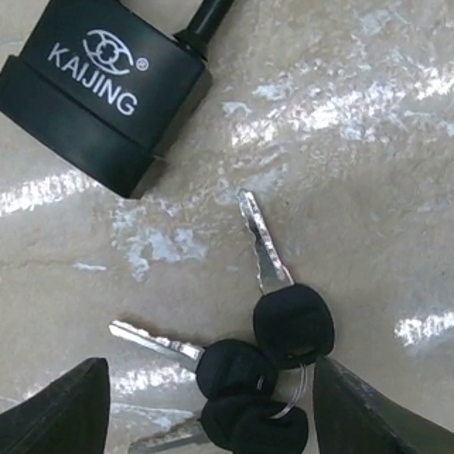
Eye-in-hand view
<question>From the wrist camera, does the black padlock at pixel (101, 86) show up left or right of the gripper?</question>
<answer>Left.</answer>
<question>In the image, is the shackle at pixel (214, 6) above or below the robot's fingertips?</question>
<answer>Above.</answer>
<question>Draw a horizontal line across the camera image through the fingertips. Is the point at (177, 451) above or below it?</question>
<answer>Below.</answer>
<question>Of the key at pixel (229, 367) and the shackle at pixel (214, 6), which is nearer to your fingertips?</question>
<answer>The key.</answer>
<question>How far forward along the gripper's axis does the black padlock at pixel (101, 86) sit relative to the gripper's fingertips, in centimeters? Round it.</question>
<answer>7 cm.</answer>
